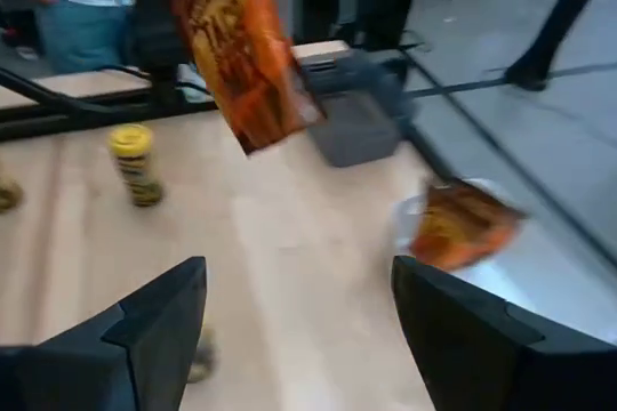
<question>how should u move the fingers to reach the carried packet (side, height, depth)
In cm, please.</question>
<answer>left: 2.1, up: 5.7, forward: 14.4</answer>
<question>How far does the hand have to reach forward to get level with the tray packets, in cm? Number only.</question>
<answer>23.0</answer>
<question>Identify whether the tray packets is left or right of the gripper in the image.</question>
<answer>right</answer>
